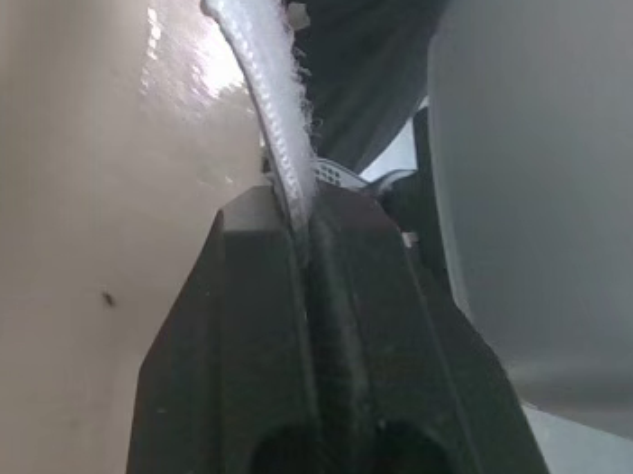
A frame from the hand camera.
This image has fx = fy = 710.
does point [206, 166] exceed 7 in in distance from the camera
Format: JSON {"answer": false}
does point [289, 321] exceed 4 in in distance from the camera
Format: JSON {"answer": false}
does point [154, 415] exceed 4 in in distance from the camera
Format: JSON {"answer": false}
